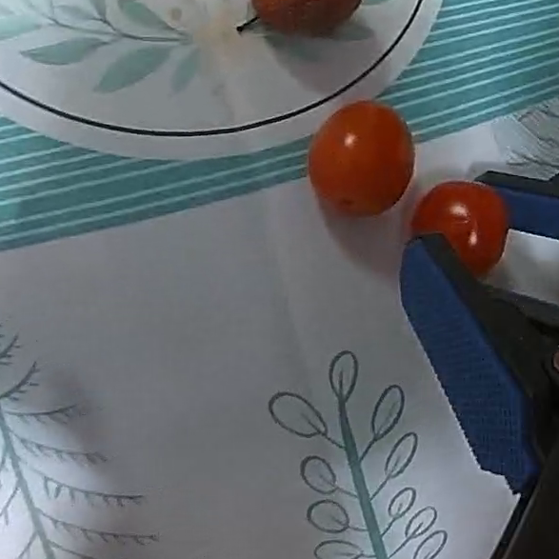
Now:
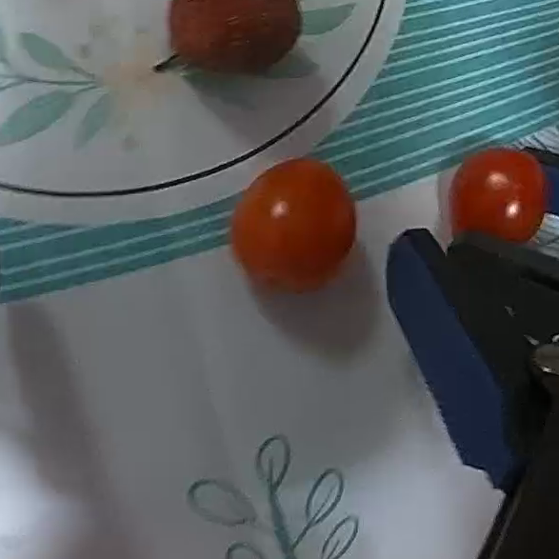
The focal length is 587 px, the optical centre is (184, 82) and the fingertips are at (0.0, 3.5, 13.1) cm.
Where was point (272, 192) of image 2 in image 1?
[343, 126]
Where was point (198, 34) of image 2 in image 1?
out of view
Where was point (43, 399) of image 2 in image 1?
[134, 318]
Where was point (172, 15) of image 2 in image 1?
out of view
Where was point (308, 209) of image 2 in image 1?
[374, 141]
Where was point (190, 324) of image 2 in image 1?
[271, 247]
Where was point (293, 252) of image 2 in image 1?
[363, 178]
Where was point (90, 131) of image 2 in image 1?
[183, 81]
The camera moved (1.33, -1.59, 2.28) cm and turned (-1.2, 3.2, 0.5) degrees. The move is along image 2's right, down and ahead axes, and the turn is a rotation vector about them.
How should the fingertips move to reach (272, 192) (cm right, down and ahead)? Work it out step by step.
Match in image 1: (343, 126)
Lens distortion: small
Corrected for the turn = (343, 126) rotated by (1.2, -3.2, -0.5) degrees = (308, 112)
Disparity in y = 112 − 192 = -80 px
Pixels from centre = 112 − 82 = 30 px
Depth = (focal length × move down − pixels from centre × move ahead) / disparity = (587 × (-1.59) − 30 × 2.28) / (-80) = (-933.33 − 68.4) / (-80) = -1001.73 / (-80) = 12.5 cm
Right of the camera = (x − centre x) × depth / focal length = (272 − 184) × 12.5 / 587 = 1.9 cm
Down from the camera = (y − centre y) × depth / focal length = (192 − 82) × 12.5 / 587 = 2.3 cm
From the fingertips = (right, down, depth) − fingertips = (1.9, 2.3, 12.5) − (0.0, 3.5, 13.1) = (1.9, -1.2, -0.6) cm
Between the fingers? maybe
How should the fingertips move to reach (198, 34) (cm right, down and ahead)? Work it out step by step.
Match in image 1: out of view, so can't triangulate
Estimated depth ≈ 13.0 cm
Right of the camera = (x − centre x) × depth / focal length = (198 − 184) × 13.0 / 587 = 0.3 cm
Down from the camera = (y − centre y) × depth / focal length = (34 − 82) × 13.0 / 587 = -1.1 cm
From the fingertips = (right, down, depth) − fingertips = (0.3, -1.1, 13.0) − (0.0, 3.5, 13.1) = (0.3, -4.6, -0.1) cm
Between the fingers? no
